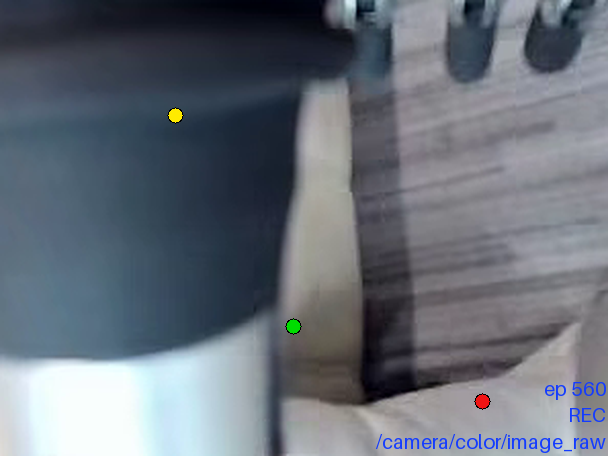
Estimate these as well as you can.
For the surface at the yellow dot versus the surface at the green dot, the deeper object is the surface at the green dot.
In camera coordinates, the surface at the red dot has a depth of 39.1 centimeters.
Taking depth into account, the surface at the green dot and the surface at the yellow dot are 51.6 centimeters apart.
